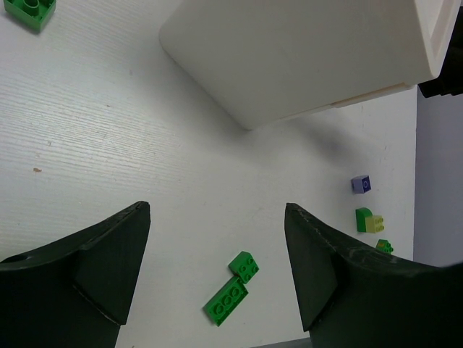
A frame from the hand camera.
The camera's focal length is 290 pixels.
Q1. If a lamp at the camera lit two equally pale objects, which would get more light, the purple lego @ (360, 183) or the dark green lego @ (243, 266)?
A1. The dark green lego.

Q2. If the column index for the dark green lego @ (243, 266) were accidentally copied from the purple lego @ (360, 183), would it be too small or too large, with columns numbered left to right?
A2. Too large.

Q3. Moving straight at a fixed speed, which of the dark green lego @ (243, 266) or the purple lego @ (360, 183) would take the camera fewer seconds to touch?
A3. The dark green lego.

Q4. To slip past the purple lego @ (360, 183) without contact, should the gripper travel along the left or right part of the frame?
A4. Left.

